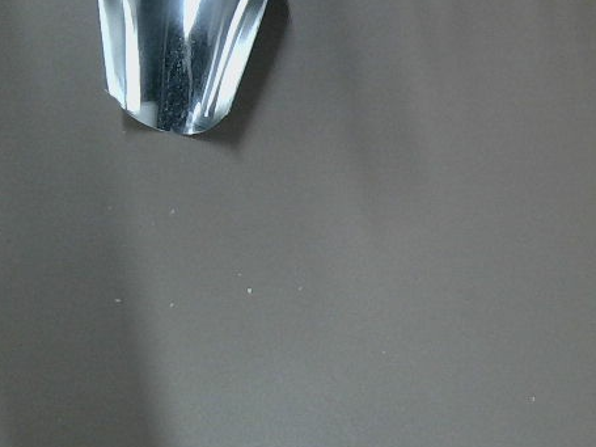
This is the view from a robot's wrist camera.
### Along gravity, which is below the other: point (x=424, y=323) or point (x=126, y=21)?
Point (x=424, y=323).

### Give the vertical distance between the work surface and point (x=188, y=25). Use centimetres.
1.9 cm.

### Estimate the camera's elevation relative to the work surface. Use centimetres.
36.2 cm.

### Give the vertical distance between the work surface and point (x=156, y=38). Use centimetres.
1.9 cm.

